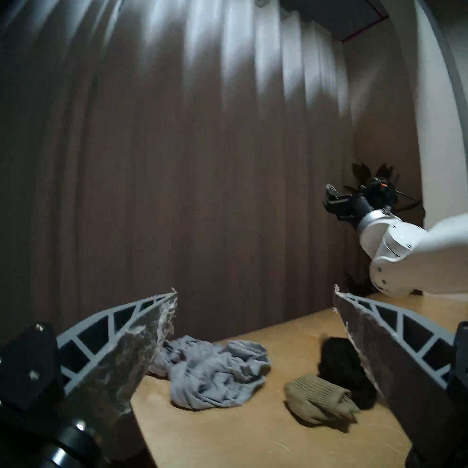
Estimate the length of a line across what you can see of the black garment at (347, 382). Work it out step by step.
Actual size ≈ 13.2 cm
Edge pixels: (325, 339), (360, 408)
Apparent size = √((360 - 325)² + (408 - 339)²) = 77 px
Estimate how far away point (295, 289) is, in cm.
142.1
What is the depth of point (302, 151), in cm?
148.3
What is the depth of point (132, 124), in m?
0.945
